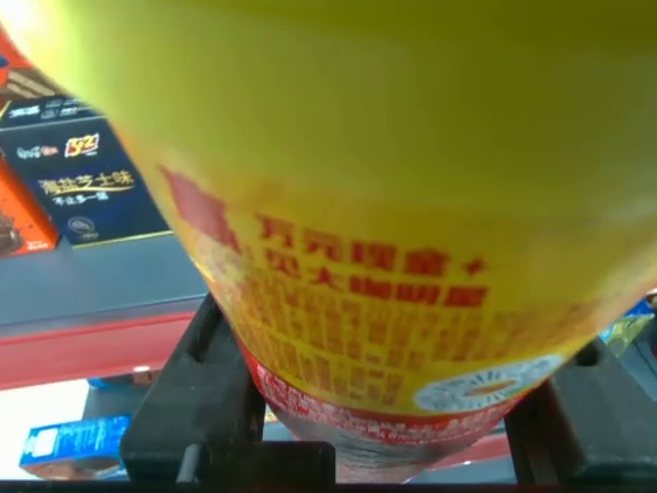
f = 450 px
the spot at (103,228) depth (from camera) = 32.8 cm
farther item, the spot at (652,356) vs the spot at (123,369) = The spot at (652,356)
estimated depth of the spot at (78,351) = 30.3 cm
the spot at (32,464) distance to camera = 54.2 cm
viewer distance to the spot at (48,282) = 31.9 cm
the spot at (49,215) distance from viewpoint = 31.4 cm
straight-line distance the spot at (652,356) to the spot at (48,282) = 79.2 cm
